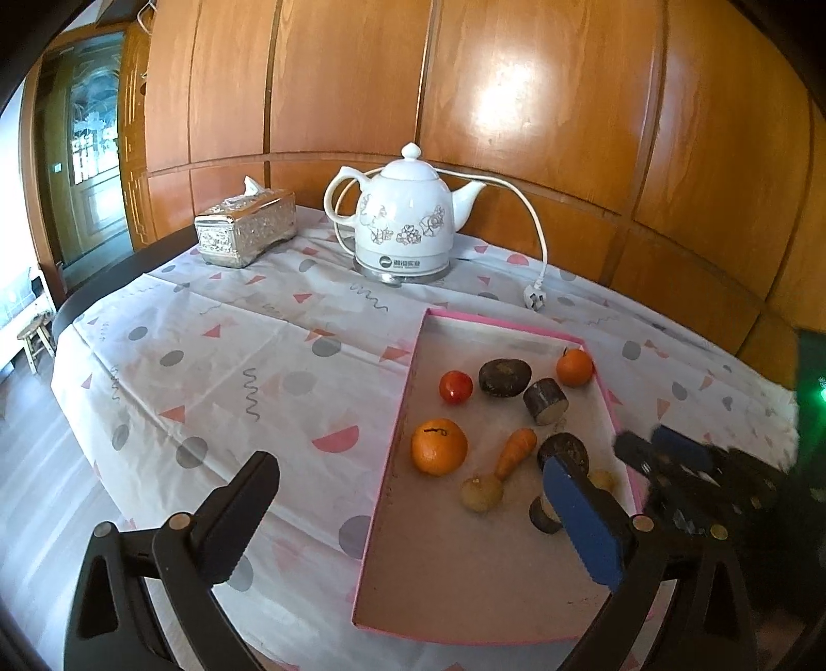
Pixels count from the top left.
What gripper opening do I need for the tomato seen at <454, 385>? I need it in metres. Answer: about 0.029 m
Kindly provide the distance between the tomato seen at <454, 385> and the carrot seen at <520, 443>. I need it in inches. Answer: about 2.8 in
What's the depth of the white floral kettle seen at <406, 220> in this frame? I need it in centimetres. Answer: about 38.5 cm
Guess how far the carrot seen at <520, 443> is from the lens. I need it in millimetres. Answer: about 223 mm
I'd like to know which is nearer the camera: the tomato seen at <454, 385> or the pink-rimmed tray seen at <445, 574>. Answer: the pink-rimmed tray
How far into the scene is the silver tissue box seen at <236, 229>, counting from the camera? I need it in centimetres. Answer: about 41.9 cm
